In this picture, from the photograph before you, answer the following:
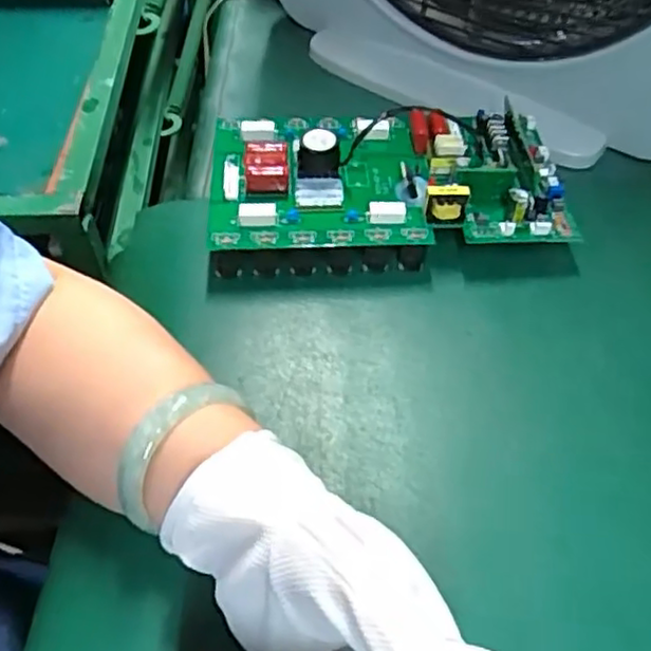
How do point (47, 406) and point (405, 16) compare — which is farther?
point (405, 16)

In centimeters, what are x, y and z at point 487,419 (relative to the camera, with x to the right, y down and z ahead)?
(9.0, 5.0, 38.4)

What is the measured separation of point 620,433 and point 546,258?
0.408ft

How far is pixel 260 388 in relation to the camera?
0.391 m

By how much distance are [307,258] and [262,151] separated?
0.072 meters

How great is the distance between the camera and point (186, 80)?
950 millimetres

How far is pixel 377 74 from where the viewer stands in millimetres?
566

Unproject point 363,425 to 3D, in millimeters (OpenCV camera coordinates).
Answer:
(21, 52, 381)

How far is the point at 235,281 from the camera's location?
1.411 ft

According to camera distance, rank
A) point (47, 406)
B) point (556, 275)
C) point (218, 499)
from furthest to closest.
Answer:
point (556, 275)
point (47, 406)
point (218, 499)

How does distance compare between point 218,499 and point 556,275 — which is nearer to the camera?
point 218,499

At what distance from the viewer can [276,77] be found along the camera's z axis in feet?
1.756

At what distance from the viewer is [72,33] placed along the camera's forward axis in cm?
61.3

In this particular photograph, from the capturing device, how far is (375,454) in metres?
0.371

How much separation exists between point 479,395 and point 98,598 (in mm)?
213

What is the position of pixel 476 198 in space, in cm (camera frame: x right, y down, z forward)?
(9.7, -8.3, 43.2)

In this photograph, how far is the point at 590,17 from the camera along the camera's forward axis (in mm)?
440

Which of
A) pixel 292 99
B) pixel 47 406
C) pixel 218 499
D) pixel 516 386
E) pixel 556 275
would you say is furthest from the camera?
pixel 292 99

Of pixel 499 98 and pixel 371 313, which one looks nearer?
pixel 371 313

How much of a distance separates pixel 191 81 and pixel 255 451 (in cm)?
80.4

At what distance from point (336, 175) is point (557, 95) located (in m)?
0.190

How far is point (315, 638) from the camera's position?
0.249 metres

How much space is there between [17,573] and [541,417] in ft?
1.029
